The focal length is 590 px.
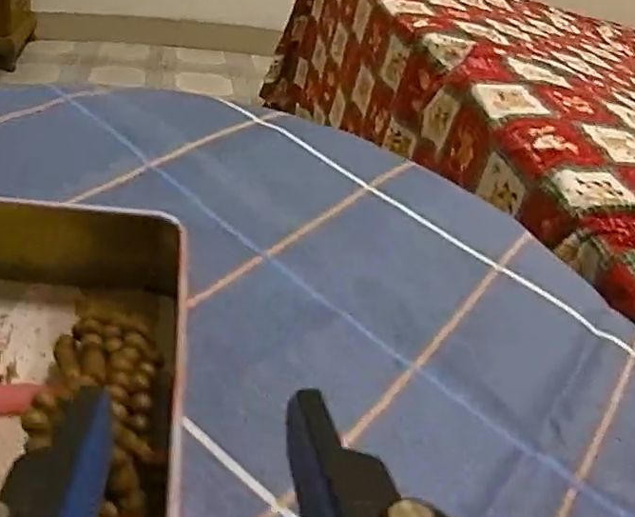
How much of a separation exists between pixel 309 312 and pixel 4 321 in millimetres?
131

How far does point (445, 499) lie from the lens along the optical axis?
0.652 feet

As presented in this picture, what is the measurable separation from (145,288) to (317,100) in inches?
42.30

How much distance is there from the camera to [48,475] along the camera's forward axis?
7.8 centimetres

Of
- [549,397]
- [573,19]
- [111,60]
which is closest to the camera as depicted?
[549,397]

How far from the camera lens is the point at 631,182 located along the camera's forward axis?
49.3 centimetres

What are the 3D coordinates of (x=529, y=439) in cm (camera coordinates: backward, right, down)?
(-22.8, 9.2, 7.4)

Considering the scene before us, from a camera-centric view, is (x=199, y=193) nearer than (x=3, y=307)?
No

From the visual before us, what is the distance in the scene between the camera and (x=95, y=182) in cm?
29.1

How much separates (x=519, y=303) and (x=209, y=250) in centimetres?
16.1

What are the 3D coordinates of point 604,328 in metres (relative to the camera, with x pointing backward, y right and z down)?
(-0.285, 0.156, 0.036)

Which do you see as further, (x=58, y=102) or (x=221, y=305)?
(x=58, y=102)

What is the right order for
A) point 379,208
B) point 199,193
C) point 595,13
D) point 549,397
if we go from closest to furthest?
point 549,397 < point 199,193 < point 379,208 < point 595,13

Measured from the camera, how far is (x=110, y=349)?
0.180 metres

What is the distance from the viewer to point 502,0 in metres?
1.231

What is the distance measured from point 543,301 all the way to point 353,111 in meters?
0.791

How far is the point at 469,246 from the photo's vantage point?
0.321 m

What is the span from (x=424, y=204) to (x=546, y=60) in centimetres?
61.7

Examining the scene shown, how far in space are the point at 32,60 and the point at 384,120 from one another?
4.971 ft

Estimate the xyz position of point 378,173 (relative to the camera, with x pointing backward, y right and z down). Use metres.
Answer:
(-0.360, 0.039, -0.052)

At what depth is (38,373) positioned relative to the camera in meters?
0.194

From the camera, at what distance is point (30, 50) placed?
6.167 ft

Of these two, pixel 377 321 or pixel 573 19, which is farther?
pixel 573 19
